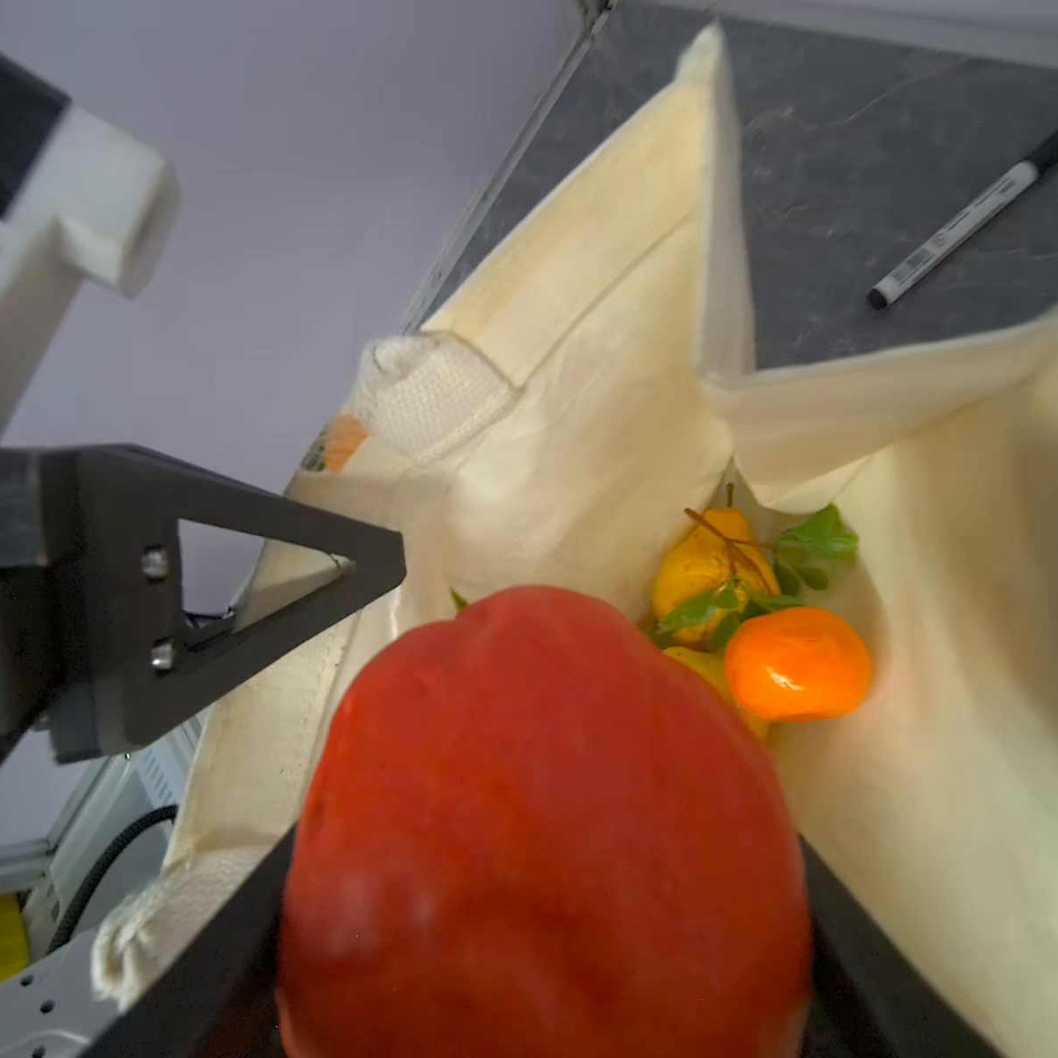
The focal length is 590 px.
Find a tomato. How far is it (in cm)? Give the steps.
Pixel: (540, 825)
Endpoints: (300, 821), (791, 821)
Apparent span = 791 − 300 = 491 px
Physical span ≈ 5.8 cm
Depth = focal length × physical span / apparent span = 590 × 5.8 / 491 = 7.0 cm
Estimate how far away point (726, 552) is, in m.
0.321
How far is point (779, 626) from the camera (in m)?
0.264
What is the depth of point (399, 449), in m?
0.170
